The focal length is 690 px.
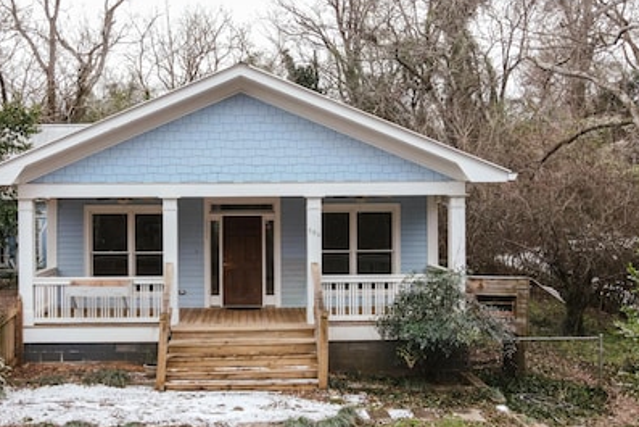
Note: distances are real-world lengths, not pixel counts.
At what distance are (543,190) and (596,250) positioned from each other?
173 cm

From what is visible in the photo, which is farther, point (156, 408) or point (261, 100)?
point (261, 100)

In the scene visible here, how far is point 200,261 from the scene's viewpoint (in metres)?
14.6

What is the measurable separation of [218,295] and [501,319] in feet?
19.0

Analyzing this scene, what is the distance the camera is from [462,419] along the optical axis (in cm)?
1021

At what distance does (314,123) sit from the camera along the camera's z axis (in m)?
12.9

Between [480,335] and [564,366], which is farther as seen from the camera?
[564,366]

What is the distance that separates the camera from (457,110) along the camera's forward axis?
23.0 meters

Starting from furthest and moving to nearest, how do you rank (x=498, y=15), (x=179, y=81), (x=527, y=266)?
(x=179, y=81)
(x=498, y=15)
(x=527, y=266)

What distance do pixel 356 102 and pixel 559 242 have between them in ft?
40.6

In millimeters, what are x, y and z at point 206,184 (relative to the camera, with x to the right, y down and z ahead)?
(-2101, -541, 12634)

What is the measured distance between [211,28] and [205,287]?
70.1 feet

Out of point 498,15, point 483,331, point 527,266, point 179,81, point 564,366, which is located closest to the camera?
point 483,331

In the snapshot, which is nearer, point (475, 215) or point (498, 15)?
point (475, 215)

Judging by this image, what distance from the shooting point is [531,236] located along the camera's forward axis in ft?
55.6

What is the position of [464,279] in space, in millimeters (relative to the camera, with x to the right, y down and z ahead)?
(2527, 1157, 12529)

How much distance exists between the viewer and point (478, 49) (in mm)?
25812

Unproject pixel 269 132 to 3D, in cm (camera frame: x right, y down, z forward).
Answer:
(-94, -151, 1283)

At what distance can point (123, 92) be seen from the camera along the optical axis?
32086 mm

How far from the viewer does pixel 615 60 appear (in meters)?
24.4

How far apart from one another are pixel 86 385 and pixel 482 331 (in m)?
6.61

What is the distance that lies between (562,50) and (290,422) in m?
18.2

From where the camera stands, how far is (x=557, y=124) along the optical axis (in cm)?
1941
